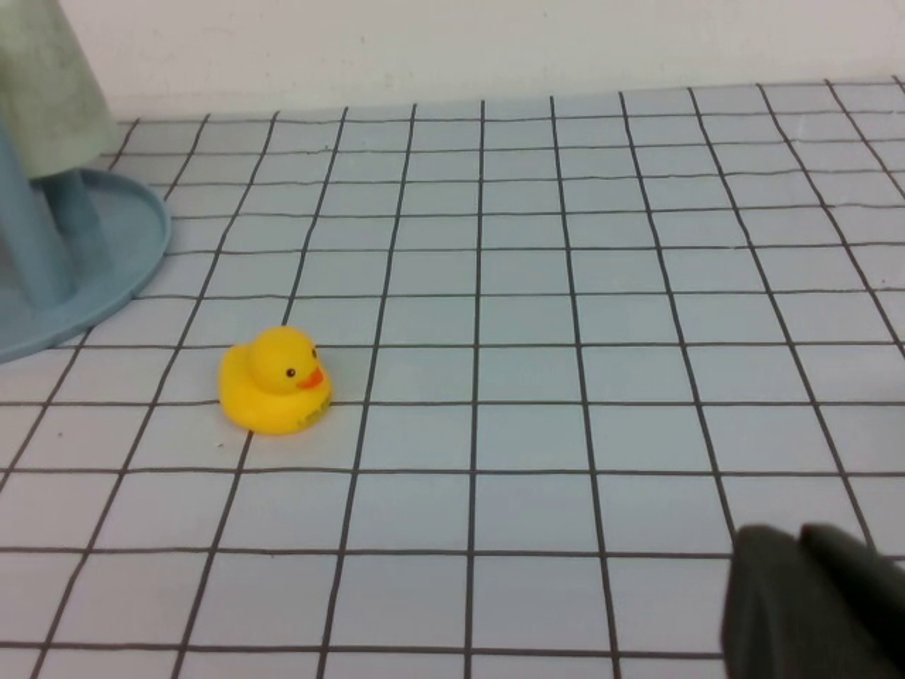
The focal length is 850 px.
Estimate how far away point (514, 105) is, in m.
0.486
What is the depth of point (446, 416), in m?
0.310
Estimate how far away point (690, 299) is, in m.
0.357
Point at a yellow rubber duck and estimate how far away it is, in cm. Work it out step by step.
Position in the image: (275, 382)
Endpoints: (223, 406), (320, 364)
Span in the image = √((320 - 223)² + (406 - 364)²) = 106 px
True span ≈ 3.8 cm
Distance from the camera = focal length × true span / span in the image = 850 × 3.8 / 106 = 30.5 cm
